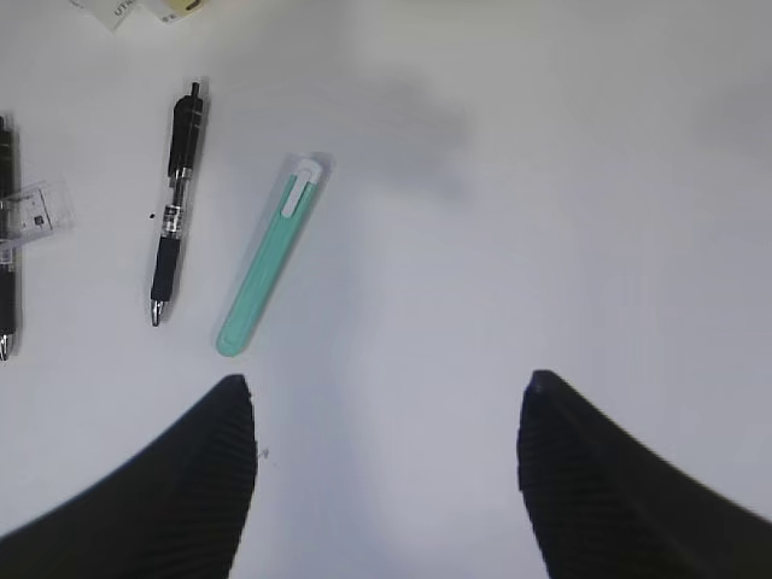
Query: Lateral shift needed to align the end effector with the mint-green pen at [247, 308]?
Result: left by 76mm
Query: Please estimate how far the mint-green pen at [247, 308] lies ahead of the gripper tips along its pointing axis.
Result: about 213mm
